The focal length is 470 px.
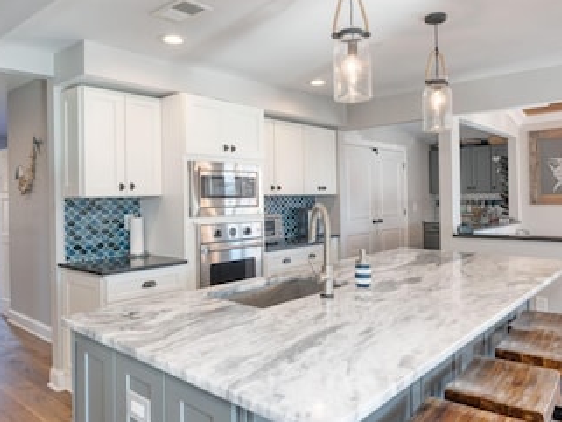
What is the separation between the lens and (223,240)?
151 inches

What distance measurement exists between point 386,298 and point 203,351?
0.97 metres

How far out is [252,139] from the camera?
413 cm

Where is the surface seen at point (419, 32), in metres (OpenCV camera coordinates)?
(0.91, -1.18, 3.01)

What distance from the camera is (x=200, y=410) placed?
4.24ft

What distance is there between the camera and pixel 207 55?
3.47m

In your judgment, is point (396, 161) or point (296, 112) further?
point (396, 161)

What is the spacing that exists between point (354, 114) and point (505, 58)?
6.07 ft

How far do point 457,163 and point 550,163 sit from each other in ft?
6.63

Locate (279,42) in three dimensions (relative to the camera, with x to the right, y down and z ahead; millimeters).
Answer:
(-12, -1173, 3208)

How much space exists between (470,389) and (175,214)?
98.3 inches

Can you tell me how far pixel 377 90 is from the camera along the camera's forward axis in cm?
460

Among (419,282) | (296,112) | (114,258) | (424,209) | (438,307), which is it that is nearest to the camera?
(438,307)

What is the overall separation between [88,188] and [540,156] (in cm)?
530

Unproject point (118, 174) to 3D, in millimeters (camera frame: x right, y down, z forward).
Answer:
(-1205, -281, 3482)

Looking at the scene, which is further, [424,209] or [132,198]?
[424,209]

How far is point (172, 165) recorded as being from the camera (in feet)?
12.1

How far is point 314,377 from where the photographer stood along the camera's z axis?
4.07 ft

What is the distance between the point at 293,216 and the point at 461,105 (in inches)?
83.2

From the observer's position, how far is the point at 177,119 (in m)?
3.62

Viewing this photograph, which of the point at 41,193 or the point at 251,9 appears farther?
the point at 41,193

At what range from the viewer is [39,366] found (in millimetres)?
3824

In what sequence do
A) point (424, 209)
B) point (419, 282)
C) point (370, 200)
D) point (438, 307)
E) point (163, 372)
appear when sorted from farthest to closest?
point (424, 209)
point (370, 200)
point (419, 282)
point (438, 307)
point (163, 372)
